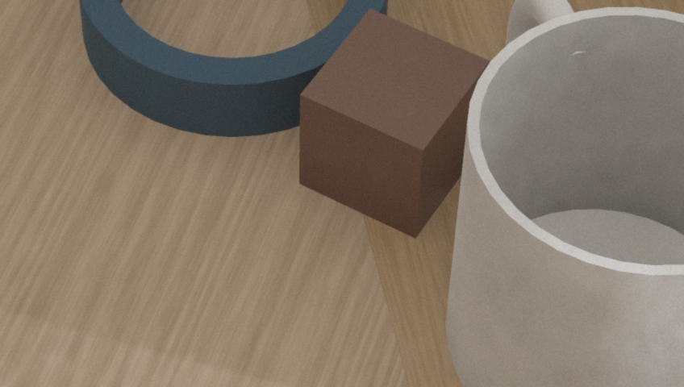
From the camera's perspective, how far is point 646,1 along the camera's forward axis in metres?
0.676

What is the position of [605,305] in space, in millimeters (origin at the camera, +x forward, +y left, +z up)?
(507, -65, -28)

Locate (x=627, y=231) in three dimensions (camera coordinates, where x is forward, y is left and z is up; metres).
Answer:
(0.609, -0.085, -0.011)

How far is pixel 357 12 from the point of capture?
0.636 metres

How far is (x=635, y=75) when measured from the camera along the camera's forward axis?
568mm

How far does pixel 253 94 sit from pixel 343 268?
0.061m

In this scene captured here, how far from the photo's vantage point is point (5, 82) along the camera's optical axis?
64.7 cm

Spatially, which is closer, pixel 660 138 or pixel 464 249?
pixel 464 249

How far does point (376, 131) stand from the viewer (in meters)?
0.585

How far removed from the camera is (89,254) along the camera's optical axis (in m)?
0.605

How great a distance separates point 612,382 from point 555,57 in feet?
0.295

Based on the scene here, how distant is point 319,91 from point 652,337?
0.132 m

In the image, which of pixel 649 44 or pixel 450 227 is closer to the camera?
pixel 649 44

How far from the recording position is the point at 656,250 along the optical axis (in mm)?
605

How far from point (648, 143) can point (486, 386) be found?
8.6cm

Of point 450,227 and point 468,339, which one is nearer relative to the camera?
point 468,339

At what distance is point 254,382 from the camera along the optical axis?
578 millimetres
